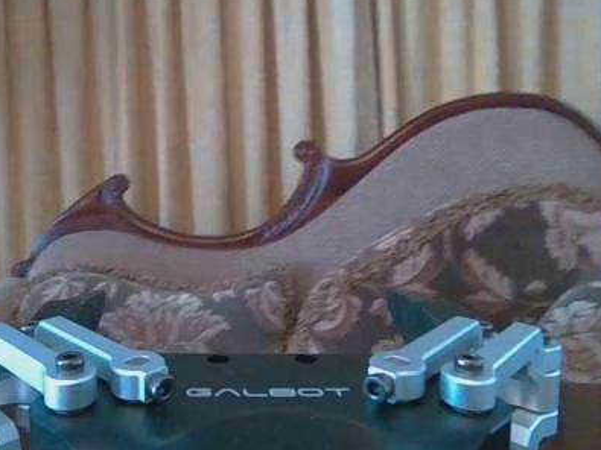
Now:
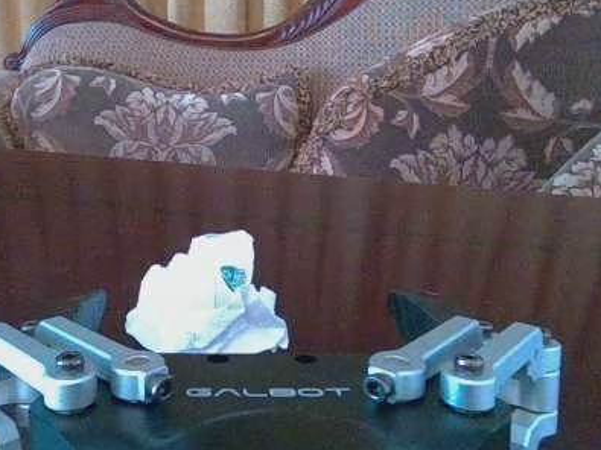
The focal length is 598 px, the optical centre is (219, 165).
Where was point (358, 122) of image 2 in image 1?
[339, 312]
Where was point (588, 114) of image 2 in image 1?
[542, 294]
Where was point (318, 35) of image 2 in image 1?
[297, 234]
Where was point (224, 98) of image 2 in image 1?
[216, 295]
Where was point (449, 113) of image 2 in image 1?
[419, 299]
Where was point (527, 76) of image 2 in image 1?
[482, 263]
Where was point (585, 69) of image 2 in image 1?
[530, 254]
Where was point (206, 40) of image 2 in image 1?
[197, 242]
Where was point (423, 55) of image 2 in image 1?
[390, 248]
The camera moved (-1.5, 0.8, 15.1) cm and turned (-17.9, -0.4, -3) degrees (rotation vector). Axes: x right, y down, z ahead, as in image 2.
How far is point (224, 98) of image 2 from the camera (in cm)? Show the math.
Same point in image 1: (216, 295)
Lens distortion: small
Corrected for the turn = (216, 295) rotated by (17.9, 0.4, 3) degrees = (218, 106)
Shift in y = 106 - 98 = 8 px, too small to triangulate
Estimated depth ≈ 137.3 cm
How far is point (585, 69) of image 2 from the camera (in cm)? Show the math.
Same point in image 1: (530, 254)
Lens distortion: small
Corrected for the turn = (530, 254) rotated by (17.9, 0.4, 3) degrees = (535, 82)
Shift in x = 535 - 585 = -50 px
Pixels from centre = 535 - 219 = 316 px
Depth = (focal length × move right - pixels from centre × move ahead) / shift = (598 × (-1.5) - 316 × 15.1) / (-50) = (-897 - 4771.6) / (-50) = -5668.6 / (-50) = 113.4 cm
